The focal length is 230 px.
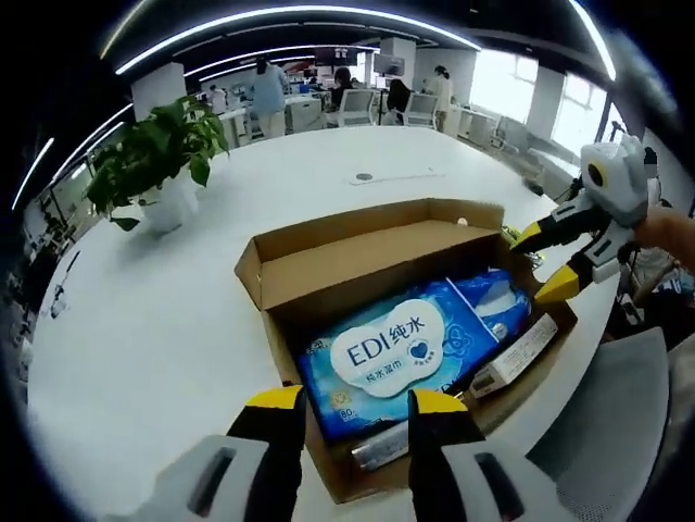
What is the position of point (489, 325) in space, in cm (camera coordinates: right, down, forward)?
(13.5, 4.3, 20.5)

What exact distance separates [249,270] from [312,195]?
31.2 cm

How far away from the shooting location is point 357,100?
1.931m

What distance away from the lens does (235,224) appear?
38.9 centimetres

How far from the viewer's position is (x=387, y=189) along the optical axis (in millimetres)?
473

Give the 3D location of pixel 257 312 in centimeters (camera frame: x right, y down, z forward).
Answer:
(-12.8, 3.7, 27.1)

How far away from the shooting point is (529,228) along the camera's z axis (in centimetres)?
19.7

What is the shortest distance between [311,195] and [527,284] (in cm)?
42.6

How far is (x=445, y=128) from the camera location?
2.890 metres

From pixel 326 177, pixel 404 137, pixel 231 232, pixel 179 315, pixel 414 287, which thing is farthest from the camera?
pixel 404 137

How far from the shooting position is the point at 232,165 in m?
0.605

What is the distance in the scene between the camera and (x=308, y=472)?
6.25 inches

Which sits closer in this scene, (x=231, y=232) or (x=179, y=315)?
(x=179, y=315)

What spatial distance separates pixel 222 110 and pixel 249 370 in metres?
5.446

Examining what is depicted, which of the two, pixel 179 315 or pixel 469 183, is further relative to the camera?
pixel 469 183

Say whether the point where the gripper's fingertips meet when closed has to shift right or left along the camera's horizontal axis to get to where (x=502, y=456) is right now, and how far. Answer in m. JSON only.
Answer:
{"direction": "right", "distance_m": 0.049}

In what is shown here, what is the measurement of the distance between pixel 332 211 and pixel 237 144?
2922 millimetres

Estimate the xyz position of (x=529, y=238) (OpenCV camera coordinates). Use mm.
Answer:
(186, -49, 194)

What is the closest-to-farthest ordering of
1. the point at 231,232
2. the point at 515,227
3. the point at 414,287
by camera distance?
the point at 414,287 < the point at 231,232 < the point at 515,227

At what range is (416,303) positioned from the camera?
217mm

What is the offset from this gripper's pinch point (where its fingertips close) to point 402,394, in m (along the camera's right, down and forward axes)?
(0.041, 0.045, 0.056)

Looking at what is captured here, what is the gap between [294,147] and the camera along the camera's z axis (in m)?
0.682

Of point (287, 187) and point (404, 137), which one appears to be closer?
point (287, 187)

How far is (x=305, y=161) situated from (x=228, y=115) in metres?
2.767

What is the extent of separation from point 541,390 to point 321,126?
3.144m

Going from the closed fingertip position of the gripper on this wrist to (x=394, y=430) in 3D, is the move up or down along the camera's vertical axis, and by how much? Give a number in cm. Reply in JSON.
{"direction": "down", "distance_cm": 7.4}

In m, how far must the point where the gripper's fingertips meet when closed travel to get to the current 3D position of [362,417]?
0.079
